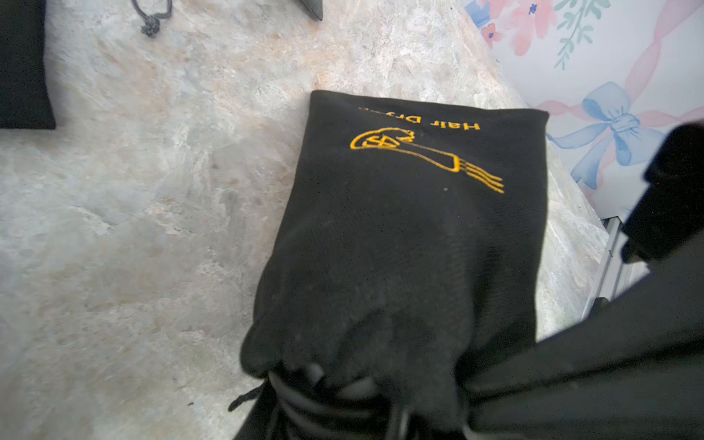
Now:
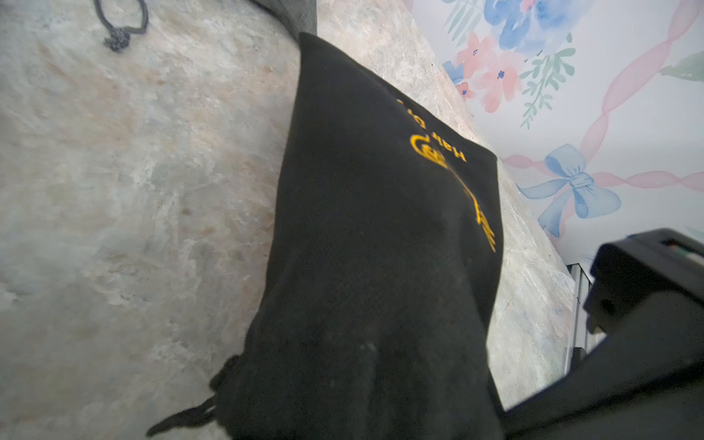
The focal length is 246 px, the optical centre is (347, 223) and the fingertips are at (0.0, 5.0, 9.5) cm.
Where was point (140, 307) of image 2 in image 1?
[188, 237]
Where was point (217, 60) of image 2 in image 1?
[231, 33]
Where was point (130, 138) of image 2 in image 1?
[168, 109]
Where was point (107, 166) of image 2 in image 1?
[154, 132]
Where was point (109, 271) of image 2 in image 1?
[164, 211]
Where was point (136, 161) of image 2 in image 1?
[175, 128]
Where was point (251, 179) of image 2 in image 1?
[265, 138]
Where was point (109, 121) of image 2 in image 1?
[152, 96]
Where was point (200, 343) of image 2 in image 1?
[232, 265]
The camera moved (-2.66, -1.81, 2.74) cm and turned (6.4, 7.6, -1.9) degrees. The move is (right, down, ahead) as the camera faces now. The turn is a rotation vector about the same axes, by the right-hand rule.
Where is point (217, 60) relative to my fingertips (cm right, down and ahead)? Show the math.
In image 1: (231, 33)
Lens distortion: small, but non-square pixels can throw off triangulation
Estimated depth ≈ 20.6 cm
Right of the camera ≈ -10.8 cm
Down from the camera ≈ -12.8 cm
Offset = (right, down, depth) - fingertips = (-10.8, -12.8, 20.6) - (0.0, 5.0, 9.5) = (-10.8, -17.8, 11.1) cm
Between the fingers? no
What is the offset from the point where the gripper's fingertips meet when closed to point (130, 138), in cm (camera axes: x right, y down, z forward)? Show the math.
In image 1: (168, 109)
Lens distortion: small, but non-square pixels can throw off triangulation
Estimated depth ≈ 15.3 cm
Right of the camera ≈ -13.5 cm
Down from the camera ≈ -5.0 cm
Offset = (right, down, depth) - fingertips = (-13.5, -5.0, 15.3) - (0.0, 5.0, 9.5) = (-13.5, -10.0, 5.8) cm
Between the fingers? no
